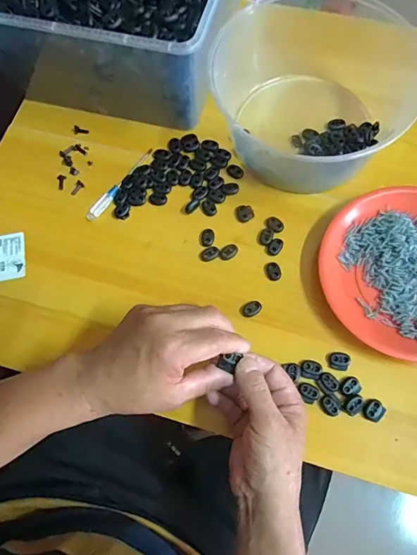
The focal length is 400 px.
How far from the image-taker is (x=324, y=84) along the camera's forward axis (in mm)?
544

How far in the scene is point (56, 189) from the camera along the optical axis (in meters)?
0.515

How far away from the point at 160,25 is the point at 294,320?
0.359 metres

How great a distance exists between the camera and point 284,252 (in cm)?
46.1

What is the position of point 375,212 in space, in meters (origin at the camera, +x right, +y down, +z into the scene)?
(0.190, -0.074, 0.455)

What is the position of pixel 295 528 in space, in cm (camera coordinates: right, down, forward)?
(6.8, 19.7, 30.2)

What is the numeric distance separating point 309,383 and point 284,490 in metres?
0.126

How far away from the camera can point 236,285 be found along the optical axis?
45.4 centimetres

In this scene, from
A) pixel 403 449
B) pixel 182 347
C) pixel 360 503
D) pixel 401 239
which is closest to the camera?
pixel 182 347

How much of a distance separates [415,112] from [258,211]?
18.8 centimetres

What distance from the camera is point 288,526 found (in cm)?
30.1

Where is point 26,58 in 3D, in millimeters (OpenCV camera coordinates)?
(-249, -300, 569)

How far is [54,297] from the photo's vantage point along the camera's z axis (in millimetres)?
460

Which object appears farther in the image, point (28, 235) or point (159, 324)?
point (28, 235)

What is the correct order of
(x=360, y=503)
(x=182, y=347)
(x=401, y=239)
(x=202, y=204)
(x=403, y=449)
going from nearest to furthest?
(x=182, y=347) < (x=403, y=449) < (x=401, y=239) < (x=202, y=204) < (x=360, y=503)

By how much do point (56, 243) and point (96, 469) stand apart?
0.270 m

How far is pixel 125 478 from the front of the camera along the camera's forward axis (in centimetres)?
46.3

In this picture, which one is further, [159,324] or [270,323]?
[270,323]

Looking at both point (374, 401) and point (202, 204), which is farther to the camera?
point (202, 204)

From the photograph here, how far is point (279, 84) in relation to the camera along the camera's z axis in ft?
1.799

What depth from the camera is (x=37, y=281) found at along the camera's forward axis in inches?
18.54

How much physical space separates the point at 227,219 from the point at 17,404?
29.4 cm

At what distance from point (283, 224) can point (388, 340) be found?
0.173 m
